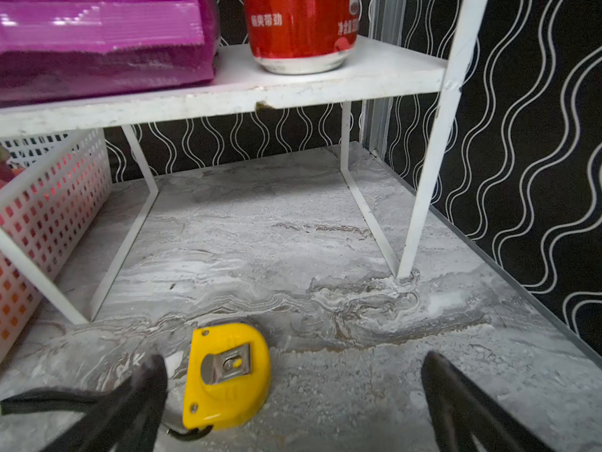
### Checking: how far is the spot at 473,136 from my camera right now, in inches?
12.0 inches from the camera.

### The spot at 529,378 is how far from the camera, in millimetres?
Close to 178 millimetres.

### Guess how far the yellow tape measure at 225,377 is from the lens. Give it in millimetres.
Estimated at 164 millimetres.

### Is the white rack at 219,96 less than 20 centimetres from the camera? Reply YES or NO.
YES.

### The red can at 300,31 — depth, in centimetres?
It's about 13.2 centimetres away.

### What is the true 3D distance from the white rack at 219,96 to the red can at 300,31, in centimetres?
Around 5.2 centimetres.

